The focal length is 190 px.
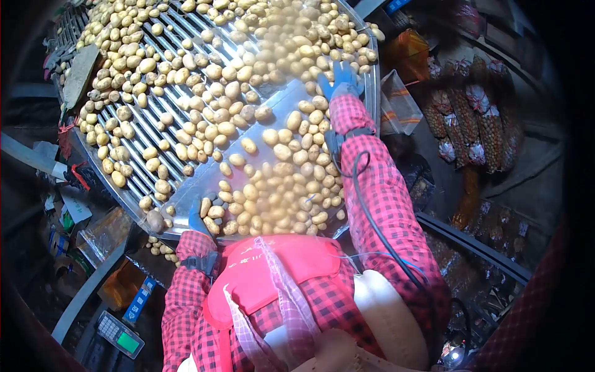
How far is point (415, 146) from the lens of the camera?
1.432 meters

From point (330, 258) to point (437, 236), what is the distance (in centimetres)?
187.9

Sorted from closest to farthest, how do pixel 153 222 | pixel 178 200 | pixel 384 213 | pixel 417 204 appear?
pixel 384 213
pixel 153 222
pixel 178 200
pixel 417 204

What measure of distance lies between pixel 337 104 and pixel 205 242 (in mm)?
494

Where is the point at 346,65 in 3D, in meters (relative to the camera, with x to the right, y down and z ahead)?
(0.180, -0.360, 0.478)

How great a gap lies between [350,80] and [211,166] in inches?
18.80

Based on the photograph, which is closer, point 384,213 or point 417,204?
point 384,213

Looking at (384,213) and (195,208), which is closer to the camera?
(384,213)

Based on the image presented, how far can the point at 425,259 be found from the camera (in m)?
0.183

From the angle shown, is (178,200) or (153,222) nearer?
(153,222)

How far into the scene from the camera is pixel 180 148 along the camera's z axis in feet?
1.550

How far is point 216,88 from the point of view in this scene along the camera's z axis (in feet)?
1.451

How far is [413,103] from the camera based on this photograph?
2.514 ft

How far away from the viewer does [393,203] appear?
26.3cm

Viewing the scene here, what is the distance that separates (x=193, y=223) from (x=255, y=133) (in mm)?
305

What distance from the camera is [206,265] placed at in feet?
1.356

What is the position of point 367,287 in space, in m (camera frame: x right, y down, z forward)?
(0.104, 0.131, 0.202)

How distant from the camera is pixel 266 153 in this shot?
553 mm

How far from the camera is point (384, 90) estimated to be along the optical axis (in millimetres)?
946

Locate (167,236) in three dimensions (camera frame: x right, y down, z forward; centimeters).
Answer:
(-36.9, 16.2, 49.1)

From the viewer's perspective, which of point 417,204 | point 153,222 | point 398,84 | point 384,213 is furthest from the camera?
point 417,204

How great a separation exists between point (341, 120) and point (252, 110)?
232 mm

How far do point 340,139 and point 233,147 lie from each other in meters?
0.297
